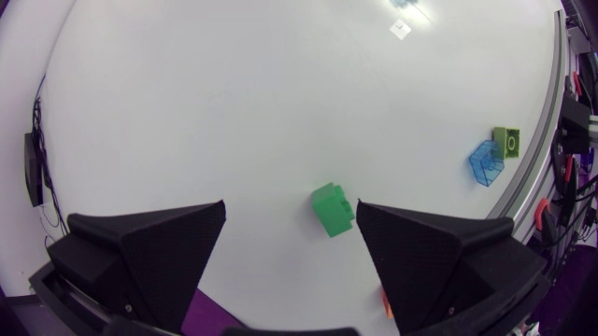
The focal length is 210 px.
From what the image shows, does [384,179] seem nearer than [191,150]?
Yes

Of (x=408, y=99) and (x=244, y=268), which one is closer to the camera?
(x=408, y=99)

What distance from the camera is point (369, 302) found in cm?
18.6

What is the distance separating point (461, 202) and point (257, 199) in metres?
0.205

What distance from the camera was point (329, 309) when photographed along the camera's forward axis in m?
0.194

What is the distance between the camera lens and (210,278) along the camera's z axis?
0.209 metres

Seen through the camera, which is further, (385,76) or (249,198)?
(249,198)

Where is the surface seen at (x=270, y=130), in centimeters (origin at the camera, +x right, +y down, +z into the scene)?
(-1.6, -1.9, 17.6)

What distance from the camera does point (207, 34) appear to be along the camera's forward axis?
0.172m

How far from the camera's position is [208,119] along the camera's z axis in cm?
18.2

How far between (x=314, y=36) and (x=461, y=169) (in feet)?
0.606

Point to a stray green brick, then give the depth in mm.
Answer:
(334, 210), 145 mm

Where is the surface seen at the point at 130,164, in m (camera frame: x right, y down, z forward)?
(-0.195, 0.015, 0.205)

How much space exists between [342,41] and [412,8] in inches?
3.37

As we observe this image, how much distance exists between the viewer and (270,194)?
7.23 inches

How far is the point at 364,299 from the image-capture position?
18.6 centimetres

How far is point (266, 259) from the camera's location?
194 millimetres

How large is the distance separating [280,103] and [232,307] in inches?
10.01
